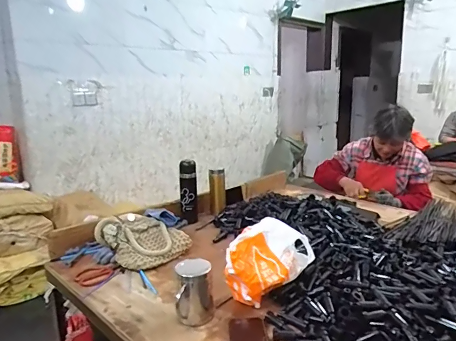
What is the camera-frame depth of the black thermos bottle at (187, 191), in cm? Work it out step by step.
Edge pixels: (187, 159), (189, 224)
True size across the line of sight ≈ 23.7 cm
Size in pixels = sqrt((189 - 187)^2 + (224 - 159)^2) = 65 px
Focal length ≈ 370 px
Depth = focal length * true size / size in pixels = 370 * 23.7 / 65 = 134.9 cm
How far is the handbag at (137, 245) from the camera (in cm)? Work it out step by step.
Edge pixels: (94, 228), (184, 253)
True size across the line of sight ≈ 28.2 cm
Size in pixels = sqrt((184 - 94)^2 + (253 - 228)^2) = 93 px
Depth = focal length * true size / size in pixels = 370 * 28.2 / 93 = 112.2 cm
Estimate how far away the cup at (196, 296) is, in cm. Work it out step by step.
Edge pixels: (191, 258), (196, 326)
True size across the line of sight ≈ 14.6 cm
Size in pixels = sqrt((196 - 191)^2 + (326 - 258)^2) = 68 px
Depth = focal length * true size / size in pixels = 370 * 14.6 / 68 = 79.4 cm
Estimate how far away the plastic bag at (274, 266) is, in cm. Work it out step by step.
Edge pixels: (232, 297), (307, 237)
True size across the line of sight ≈ 22.1 cm
Size in pixels = sqrt((307 - 232)^2 + (297 - 237)^2) = 96 px
Depth = focal length * true size / size in pixels = 370 * 22.1 / 96 = 85.2 cm
